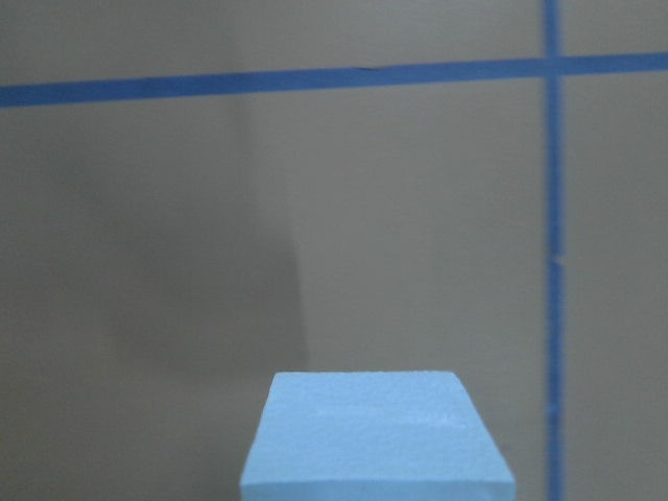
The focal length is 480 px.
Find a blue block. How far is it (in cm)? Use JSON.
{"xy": [376, 438], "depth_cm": 13.7}
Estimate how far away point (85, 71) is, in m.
0.229
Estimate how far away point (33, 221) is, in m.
0.231
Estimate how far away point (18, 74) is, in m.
0.225
